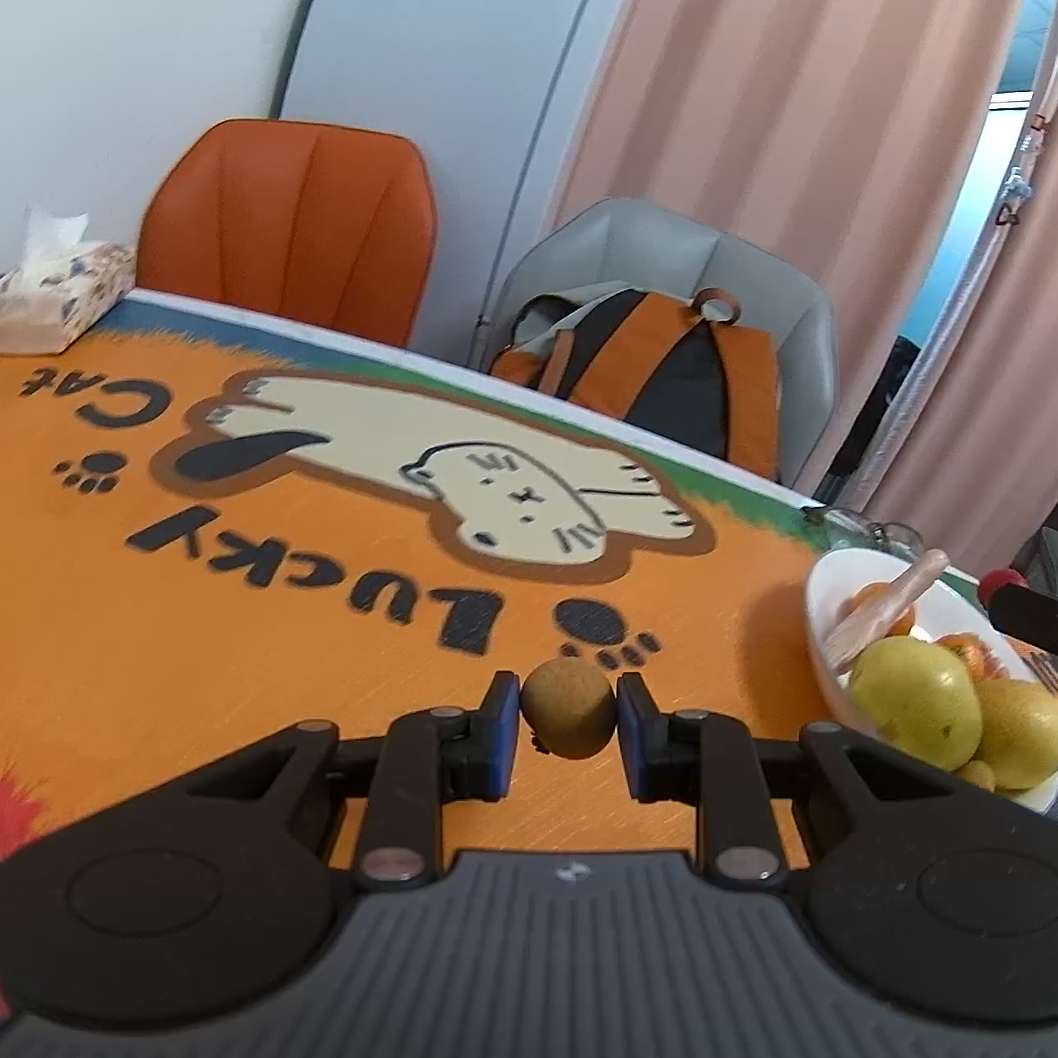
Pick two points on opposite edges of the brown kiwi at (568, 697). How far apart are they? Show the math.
Physical size ≈ 2.5 cm
Edges: (568, 657), (568, 759)
Size in pixels = 759 - 657 = 102 px
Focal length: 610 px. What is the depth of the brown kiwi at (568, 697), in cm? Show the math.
Depth = focal length * physical size / size in pixels = 610 * 2.5 / 102 = 15.0 cm
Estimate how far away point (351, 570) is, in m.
0.262
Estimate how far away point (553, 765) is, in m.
0.219
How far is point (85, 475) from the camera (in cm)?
24.1
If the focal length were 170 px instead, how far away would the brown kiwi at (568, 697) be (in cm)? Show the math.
Depth = focal length * physical size / size in pixels = 170 * 2.5 / 102 = 4.2 cm
